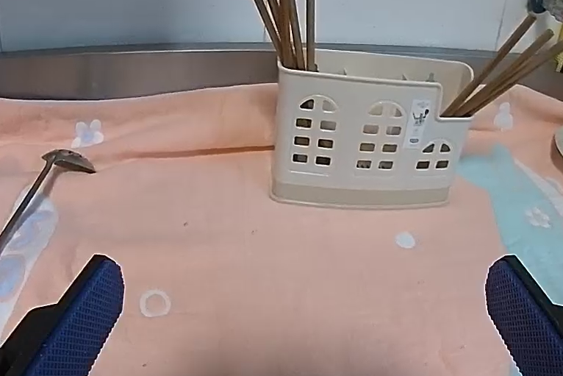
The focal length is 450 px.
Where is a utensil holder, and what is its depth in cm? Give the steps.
Pixel: (363, 136)
Edges: (276, 124), (465, 137)
Apparent size = sqrt((465 - 276)**2 + (137 - 124)**2) = 189 px
Physical size ~ 18.8 cm
Depth = focal length * physical size / apparent size = 450 * 18.8 / 189 = 44.8 cm
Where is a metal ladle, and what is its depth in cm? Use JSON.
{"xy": [69, 159], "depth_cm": 42.6}
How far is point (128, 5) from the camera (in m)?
0.475
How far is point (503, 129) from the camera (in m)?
0.622
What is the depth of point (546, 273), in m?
0.383
